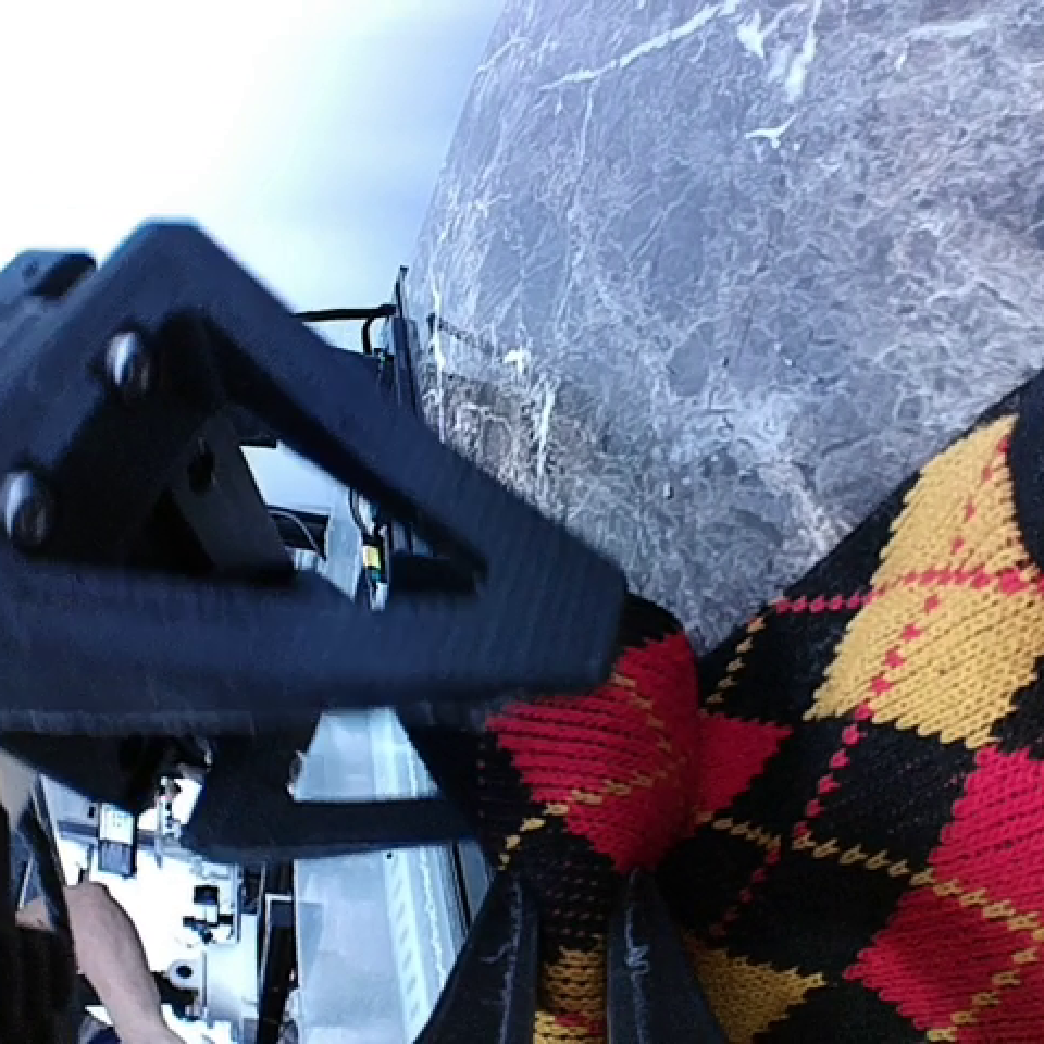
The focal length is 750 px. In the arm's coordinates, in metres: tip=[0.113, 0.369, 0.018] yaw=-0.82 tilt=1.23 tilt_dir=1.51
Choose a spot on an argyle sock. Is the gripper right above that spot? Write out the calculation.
Argyle sock: pixel (960, 799)
Where the gripper would land: (704, 884)
Error right in the picture ≈ 0.051 m
Error up in the picture ≈ 0.014 m
Picture right, in the arm's axes = (cos(yaw), sin(yaw)) = (cos(-0.82), sin(-0.82)) = (0.682, -0.731)
Picture up, in the arm's axes = (-sin(yaw), cos(yaw)) = (0.731, 0.682)
Move = error right × picture right + error up × picture up = 0.051 × (0.682, -0.731) + 0.014 × (0.731, 0.682) = (0.045, -0.028) m
New position = tip + move = (0.113, 0.369) + (0.045, -0.028) = (0.158, 0.341) m
Length of the move = √(0.045² + (-0.028)²) = 0.053 m
Lined up (within 0.02 m)? 0.053 ≥ 0.02, so no
